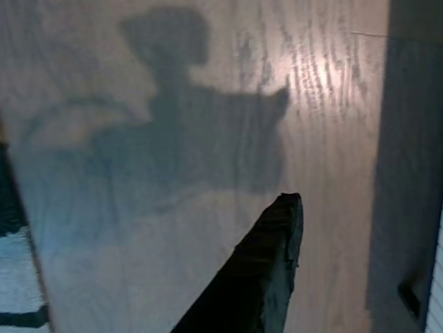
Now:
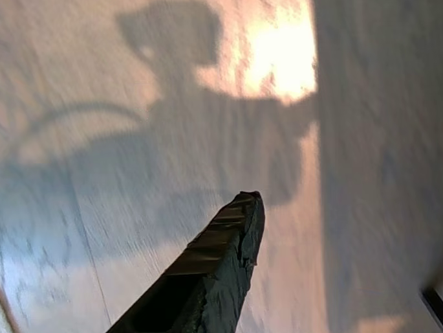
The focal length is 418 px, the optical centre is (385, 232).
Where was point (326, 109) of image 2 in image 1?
[329, 124]
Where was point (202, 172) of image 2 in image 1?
[220, 167]
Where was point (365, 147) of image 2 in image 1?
[358, 158]
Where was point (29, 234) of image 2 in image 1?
[69, 209]
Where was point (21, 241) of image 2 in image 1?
[61, 214]
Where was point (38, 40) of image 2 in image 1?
[100, 50]
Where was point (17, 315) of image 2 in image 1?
[49, 278]
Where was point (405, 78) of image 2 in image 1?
[396, 103]
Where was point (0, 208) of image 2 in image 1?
[48, 185]
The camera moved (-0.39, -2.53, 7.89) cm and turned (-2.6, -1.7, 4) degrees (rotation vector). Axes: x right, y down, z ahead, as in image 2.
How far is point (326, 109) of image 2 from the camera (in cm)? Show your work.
Match in image 1: (329, 124)
Lens distortion: small
With the camera's turn undone = (329, 124) rotated by (2.6, 1.7, -4) degrees = (333, 108)
Shift in x = 333 - 326 = 7 px, too small to triangulate
Estimated depth ≈ 42.3 cm
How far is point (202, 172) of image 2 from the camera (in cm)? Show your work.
Match in image 1: (220, 167)
Lens distortion: small
With the camera's turn undone = (220, 167) rotated by (2.6, 1.7, -4) degrees = (228, 160)
Shift in x = 228 - 202 = 26 px
Pixels from centre = 228 - 385 = -157 px
Depth = (focal length × move right - pixels from centre × move ahead) / shift = (418 × (-0.39) - (-157) × 7.89) / 26 = (-163.02 - (-1238.73)) / 26 = 1075.71 / 26 = 41.4 cm
